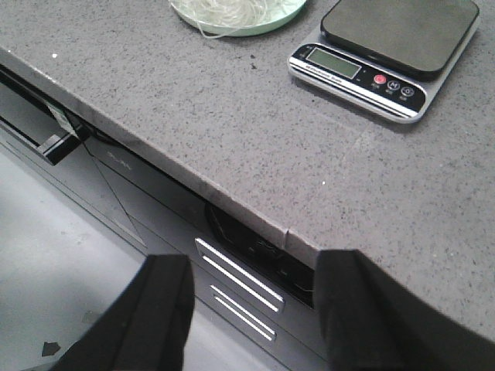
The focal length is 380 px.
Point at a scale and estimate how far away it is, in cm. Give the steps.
Location: (384, 56)
Edge pixels: (326, 13), (451, 70)
Span in pixels = sqrt((451 - 326)^2 + (70 - 13)^2) = 137 px
Actual span ≈ 14.2 cm
Distance = focal length * actual span / span in pixels = 380 * 14.2 / 137 = 39.4 cm
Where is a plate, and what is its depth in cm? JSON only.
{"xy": [279, 17], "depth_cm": 44.6}
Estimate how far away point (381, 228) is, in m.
0.321
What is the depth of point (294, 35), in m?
0.457
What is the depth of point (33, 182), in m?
1.419
